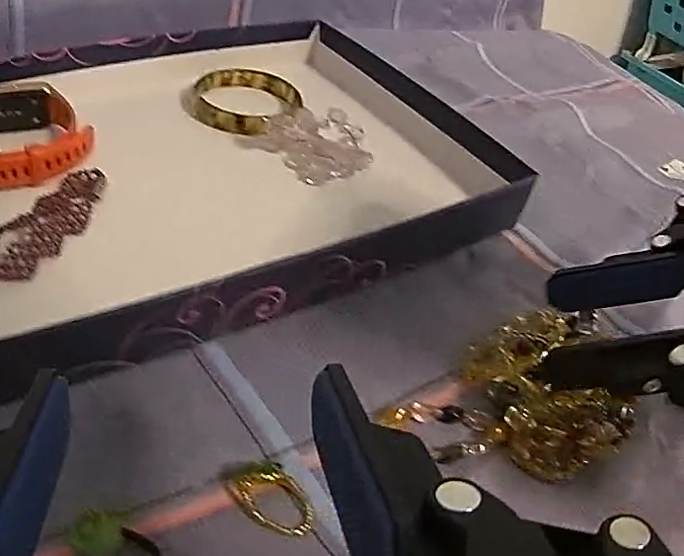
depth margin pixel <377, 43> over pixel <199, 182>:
0.160 metres
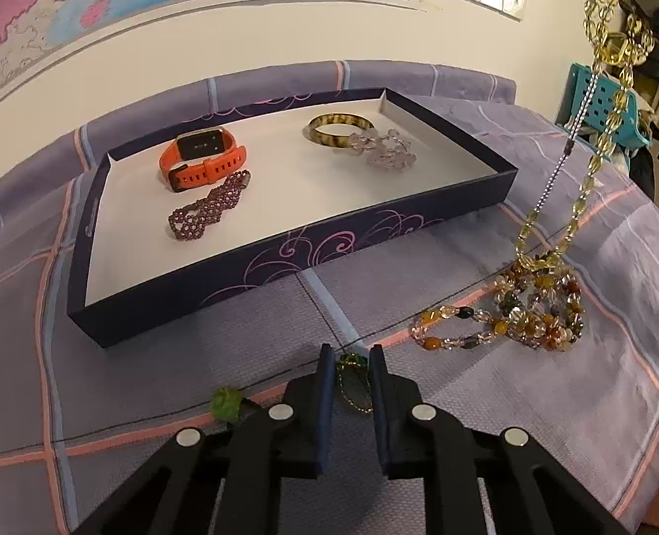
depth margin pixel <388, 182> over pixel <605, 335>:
0.084 metres
